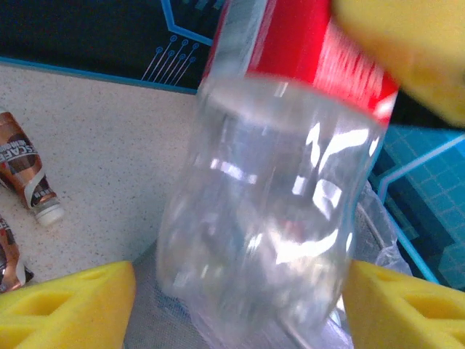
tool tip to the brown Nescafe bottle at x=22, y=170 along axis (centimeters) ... 24
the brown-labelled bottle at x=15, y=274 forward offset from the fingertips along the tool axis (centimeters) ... 15
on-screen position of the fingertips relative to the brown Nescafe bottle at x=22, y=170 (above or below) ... below
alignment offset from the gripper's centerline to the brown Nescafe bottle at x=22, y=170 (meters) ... 0.27 to the left, 0.08 down
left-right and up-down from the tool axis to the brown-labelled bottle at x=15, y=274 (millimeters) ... 236 to the left, 158 down
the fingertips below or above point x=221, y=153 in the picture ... below
